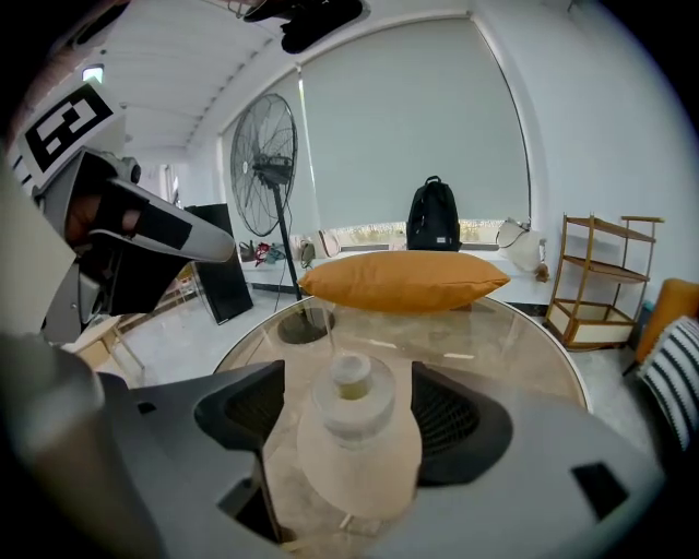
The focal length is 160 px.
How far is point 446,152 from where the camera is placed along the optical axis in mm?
832

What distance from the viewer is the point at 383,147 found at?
3.261ft

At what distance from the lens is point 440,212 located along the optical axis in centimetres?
88.1

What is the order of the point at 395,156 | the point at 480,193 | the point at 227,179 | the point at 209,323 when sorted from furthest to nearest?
the point at 227,179 > the point at 209,323 > the point at 395,156 > the point at 480,193

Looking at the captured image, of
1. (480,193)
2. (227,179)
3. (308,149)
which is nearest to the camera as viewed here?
(480,193)

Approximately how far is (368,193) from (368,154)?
30.7 cm

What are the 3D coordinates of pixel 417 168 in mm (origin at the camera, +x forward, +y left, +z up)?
(952, -465, 779)

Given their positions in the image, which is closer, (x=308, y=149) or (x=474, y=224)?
(x=474, y=224)

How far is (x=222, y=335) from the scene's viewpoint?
3.923ft

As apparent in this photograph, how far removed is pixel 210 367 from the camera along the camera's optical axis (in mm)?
851

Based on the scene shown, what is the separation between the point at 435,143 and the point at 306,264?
4.407 ft

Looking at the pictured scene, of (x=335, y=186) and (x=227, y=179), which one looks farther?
(x=227, y=179)

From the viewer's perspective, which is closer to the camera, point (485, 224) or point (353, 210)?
point (485, 224)

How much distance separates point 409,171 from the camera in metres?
0.98

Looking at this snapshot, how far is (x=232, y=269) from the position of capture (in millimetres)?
1258

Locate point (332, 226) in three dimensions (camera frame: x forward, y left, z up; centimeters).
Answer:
(138.3, 14.7, 48.6)

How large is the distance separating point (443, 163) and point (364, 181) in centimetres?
58.2

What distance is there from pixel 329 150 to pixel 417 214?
932mm

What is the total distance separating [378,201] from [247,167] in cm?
90.4

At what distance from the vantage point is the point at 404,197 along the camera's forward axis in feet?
3.47

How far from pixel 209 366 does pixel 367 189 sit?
5.617ft

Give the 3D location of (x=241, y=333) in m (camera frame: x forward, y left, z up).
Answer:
(1.211, 0.899, -0.425)

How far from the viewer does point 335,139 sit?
3.644 feet
